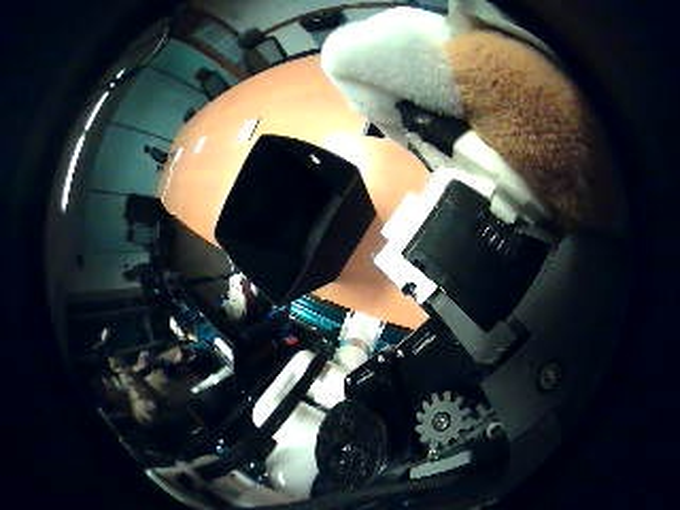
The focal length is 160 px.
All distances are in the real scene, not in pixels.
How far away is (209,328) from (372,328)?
2.838 feet

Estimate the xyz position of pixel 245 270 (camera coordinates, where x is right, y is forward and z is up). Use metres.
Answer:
(-0.196, 0.316, -0.044)

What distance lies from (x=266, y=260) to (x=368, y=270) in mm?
311

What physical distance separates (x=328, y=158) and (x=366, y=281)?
37.8 cm

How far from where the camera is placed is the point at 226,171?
31.27 inches

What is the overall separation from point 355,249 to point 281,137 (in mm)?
381

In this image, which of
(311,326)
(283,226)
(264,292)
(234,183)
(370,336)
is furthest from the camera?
(311,326)

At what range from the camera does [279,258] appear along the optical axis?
478mm

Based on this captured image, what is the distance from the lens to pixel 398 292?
18.64 inches

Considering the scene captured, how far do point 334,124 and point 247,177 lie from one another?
17.91 inches

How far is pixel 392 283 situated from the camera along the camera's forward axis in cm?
48.1

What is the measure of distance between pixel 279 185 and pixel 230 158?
709 mm

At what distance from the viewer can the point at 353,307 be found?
0.519 m

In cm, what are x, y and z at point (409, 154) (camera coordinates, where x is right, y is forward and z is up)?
(24.7, 46.1, 32.8)

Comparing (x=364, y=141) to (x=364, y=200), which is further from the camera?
(x=364, y=141)

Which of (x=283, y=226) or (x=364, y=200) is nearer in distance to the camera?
(x=364, y=200)

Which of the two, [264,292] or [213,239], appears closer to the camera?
[264,292]

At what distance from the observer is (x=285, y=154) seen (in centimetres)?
38.8

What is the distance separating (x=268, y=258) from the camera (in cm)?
43.6

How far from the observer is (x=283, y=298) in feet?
0.902

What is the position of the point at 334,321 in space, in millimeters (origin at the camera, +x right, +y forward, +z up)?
(-5, 588, -276)

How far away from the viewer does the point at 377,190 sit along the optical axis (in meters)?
0.500

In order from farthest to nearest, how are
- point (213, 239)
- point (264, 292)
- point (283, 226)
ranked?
point (213, 239) > point (283, 226) > point (264, 292)
